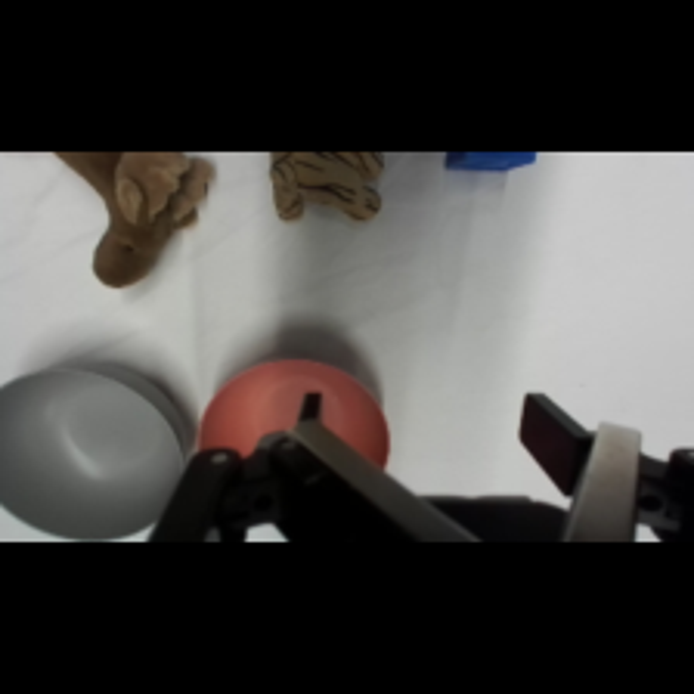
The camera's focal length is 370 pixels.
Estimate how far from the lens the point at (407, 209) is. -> Roughly 34.2 centimeters
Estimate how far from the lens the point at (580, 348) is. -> Roughly 40.0 centimeters
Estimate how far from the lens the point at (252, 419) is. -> Roughly 38.7 centimeters
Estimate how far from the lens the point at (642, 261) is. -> Roughly 37.6 centimeters
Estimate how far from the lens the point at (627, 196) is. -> Roughly 35.5 centimeters
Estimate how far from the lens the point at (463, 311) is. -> Roughly 37.7 centimeters
